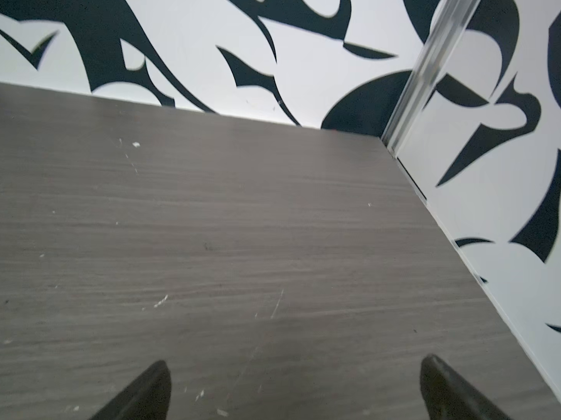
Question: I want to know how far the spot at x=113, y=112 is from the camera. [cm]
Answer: I'd say 39.3 centimetres.

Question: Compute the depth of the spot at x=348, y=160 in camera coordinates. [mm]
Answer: Somewhere near 419 millimetres.

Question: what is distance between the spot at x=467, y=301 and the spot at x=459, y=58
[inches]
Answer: Just about 13.6 inches.

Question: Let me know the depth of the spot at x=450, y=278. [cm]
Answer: 28.1 centimetres or so.

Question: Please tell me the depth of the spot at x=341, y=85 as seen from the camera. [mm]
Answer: I'd estimate 455 millimetres.

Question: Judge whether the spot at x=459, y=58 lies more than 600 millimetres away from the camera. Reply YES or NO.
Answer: NO

